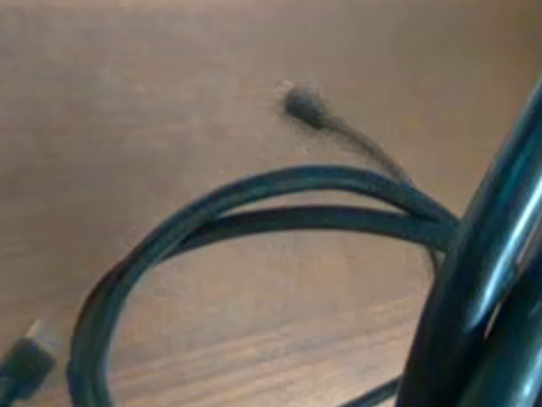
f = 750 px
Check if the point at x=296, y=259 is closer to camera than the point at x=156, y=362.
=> No
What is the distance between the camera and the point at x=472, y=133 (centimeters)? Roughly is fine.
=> 64
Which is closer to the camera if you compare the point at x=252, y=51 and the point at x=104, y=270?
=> point at x=104, y=270
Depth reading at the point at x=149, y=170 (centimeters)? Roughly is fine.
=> 49
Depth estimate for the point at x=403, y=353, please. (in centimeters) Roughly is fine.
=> 52
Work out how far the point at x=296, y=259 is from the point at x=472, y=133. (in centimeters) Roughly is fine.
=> 22
